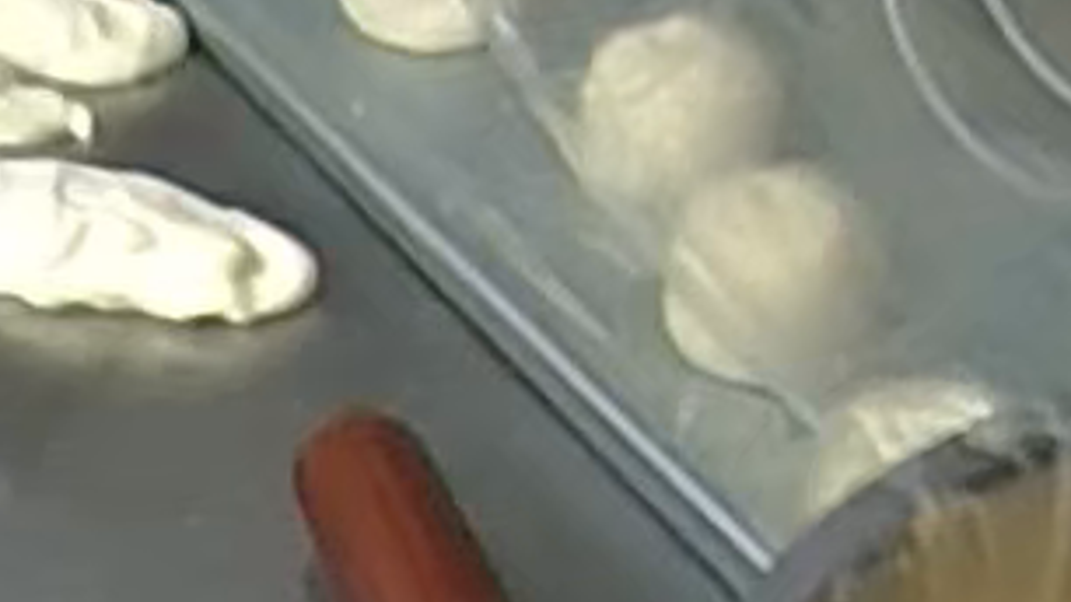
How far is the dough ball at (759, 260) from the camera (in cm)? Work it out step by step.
Edge pixels: (777, 162), (777, 387)
True span ≈ 7.0 cm
Span in pixels = 387 - 162 = 225 px
Focal length ≈ 2270 px
Depth = focal length * true span / span in pixels = 2270 * 7.0 / 225 = 70.6 cm
